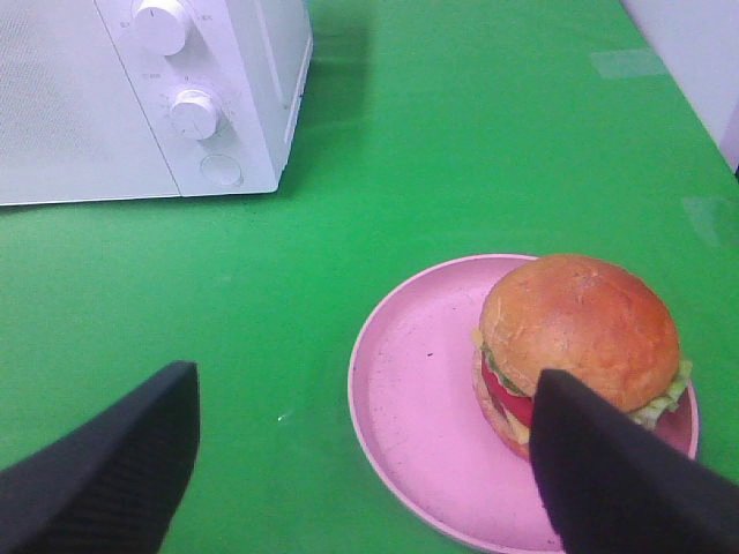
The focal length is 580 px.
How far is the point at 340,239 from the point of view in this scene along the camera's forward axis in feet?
1.63

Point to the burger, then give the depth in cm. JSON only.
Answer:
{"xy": [577, 346], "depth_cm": 27.2}

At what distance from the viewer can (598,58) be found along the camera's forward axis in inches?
25.54

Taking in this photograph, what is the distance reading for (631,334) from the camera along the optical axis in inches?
10.64

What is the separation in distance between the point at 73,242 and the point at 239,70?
23.2cm

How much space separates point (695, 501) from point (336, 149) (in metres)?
0.53

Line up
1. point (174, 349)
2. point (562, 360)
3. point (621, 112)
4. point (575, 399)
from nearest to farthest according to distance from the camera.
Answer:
point (575, 399) → point (562, 360) → point (174, 349) → point (621, 112)

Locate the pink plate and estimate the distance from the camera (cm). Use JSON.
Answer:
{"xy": [427, 404], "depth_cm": 37.9}

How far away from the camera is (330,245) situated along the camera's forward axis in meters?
0.49

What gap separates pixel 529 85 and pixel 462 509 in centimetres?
45.5

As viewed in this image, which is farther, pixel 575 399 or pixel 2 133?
pixel 2 133

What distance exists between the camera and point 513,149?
1.824ft

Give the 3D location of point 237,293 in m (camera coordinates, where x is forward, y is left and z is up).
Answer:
(0.467, 0.107, -0.031)

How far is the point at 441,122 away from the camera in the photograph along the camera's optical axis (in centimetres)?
59.7

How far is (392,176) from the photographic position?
54.8 centimetres

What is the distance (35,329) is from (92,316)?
0.04 meters

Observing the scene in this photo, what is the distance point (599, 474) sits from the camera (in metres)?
0.09

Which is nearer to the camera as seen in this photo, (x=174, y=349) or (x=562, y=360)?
(x=562, y=360)

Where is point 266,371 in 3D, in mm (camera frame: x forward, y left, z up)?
(414, 74, -83)
